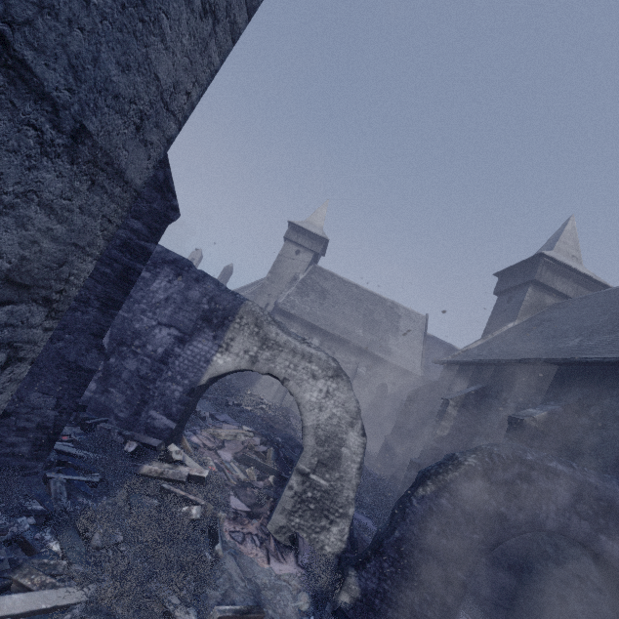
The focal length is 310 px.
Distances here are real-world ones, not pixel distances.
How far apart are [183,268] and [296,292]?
20.0 metres

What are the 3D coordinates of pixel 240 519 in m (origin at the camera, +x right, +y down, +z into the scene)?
(-1.44, 4.40, 6.54)

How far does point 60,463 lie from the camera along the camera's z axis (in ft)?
18.2

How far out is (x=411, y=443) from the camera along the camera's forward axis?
1686 centimetres

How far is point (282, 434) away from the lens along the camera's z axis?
1383cm

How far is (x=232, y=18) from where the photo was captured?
2.53 metres

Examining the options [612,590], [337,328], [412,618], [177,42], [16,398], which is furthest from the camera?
[337,328]

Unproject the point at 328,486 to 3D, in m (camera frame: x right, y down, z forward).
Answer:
(0.41, 3.82, 6.74)

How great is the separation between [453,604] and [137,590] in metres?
5.05

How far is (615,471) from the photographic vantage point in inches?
281

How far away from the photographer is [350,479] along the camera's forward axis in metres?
6.76

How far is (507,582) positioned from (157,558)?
8.64 m

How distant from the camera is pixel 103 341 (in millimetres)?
7705

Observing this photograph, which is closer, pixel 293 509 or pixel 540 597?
pixel 293 509

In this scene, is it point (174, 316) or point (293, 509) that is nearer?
point (293, 509)

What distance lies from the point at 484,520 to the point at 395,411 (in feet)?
67.4

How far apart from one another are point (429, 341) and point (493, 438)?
18896 mm

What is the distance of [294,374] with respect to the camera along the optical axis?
7.34 meters

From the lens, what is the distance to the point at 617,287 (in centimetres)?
1440

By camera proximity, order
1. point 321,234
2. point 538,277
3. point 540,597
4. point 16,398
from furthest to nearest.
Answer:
point 321,234
point 538,277
point 540,597
point 16,398

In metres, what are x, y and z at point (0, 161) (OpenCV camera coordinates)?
(-1.50, -0.72, 1.51)

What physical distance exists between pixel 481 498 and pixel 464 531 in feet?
2.12

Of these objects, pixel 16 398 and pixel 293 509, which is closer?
pixel 16 398
